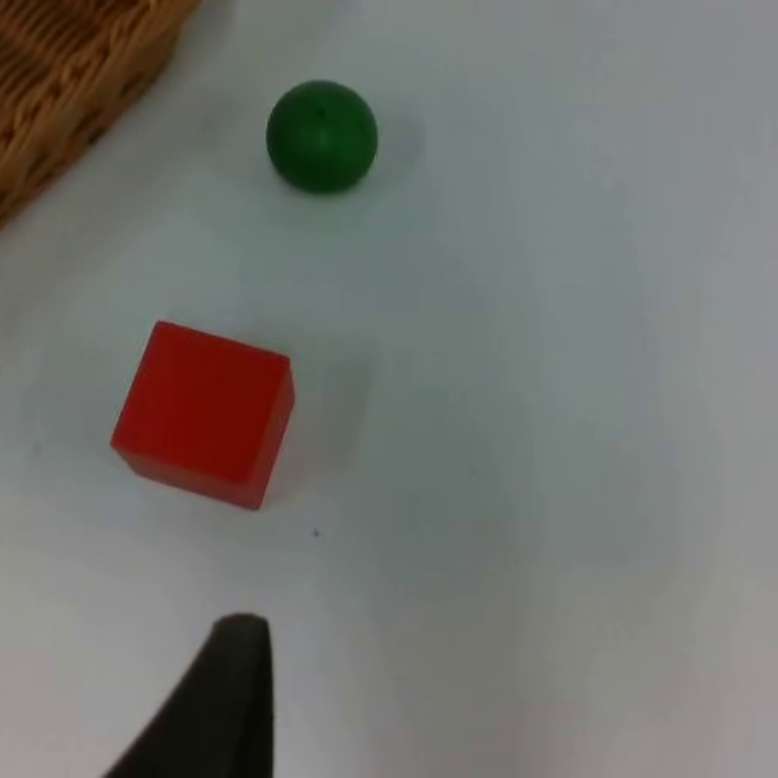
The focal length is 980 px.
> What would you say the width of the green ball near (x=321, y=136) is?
~4.4 centimeters
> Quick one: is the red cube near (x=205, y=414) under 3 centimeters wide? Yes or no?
no
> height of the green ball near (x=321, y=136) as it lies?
~4.0 centimeters
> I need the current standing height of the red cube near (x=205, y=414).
~4.9 centimeters
